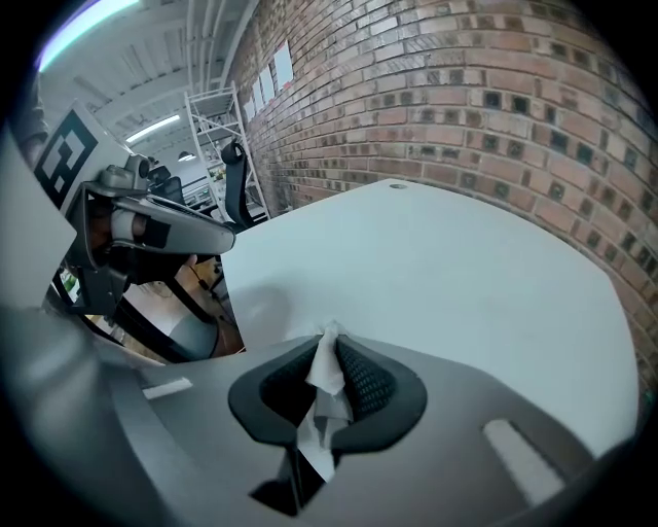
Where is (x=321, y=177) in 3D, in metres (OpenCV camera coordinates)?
(-0.060, -0.495, 0.875)

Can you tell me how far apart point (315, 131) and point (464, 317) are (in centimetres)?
98.1

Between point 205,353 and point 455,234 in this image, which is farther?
point 205,353

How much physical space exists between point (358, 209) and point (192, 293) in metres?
1.850

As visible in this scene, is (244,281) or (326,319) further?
(244,281)

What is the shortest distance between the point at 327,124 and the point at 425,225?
2.416ft

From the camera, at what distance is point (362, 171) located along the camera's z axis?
631mm

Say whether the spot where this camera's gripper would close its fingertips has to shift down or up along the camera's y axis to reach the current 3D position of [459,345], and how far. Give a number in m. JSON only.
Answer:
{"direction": "down", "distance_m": 0.019}

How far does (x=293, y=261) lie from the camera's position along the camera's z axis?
8.19 inches

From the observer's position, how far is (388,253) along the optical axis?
0.199 meters

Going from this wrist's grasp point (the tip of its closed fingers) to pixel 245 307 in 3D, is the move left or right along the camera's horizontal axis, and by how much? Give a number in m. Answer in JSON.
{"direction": "left", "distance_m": 0.089}

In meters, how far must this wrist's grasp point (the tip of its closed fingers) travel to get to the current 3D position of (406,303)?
0.087

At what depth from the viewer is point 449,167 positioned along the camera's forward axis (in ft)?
1.184

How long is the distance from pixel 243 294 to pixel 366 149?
67.5 centimetres

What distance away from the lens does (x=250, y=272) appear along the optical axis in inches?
7.93

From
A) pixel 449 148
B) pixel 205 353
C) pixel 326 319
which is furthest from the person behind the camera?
pixel 205 353

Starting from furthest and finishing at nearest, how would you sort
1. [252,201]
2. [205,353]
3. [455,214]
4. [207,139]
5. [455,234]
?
[252,201], [207,139], [205,353], [455,214], [455,234]

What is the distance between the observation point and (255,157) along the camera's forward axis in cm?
163.9

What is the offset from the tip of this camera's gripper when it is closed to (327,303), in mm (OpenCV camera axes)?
(3, -9, 45)

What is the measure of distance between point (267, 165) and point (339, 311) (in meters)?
1.793

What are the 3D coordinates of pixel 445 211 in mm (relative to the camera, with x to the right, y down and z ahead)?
(247, -103, 283)

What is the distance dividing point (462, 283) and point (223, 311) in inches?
58.00

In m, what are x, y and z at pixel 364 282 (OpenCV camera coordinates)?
(0.036, 0.025, 0.167)

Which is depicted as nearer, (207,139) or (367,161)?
(367,161)

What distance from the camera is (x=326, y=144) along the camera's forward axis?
2.300 ft

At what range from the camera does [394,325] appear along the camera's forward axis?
12.4 centimetres

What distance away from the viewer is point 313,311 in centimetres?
14.6
